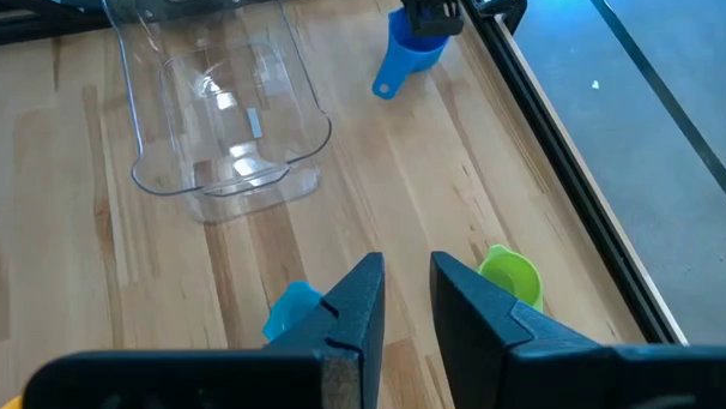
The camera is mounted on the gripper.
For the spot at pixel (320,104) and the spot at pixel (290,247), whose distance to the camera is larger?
the spot at pixel (320,104)
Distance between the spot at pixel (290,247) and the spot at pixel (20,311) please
about 25.5 centimetres
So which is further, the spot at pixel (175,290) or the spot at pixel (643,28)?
the spot at pixel (643,28)
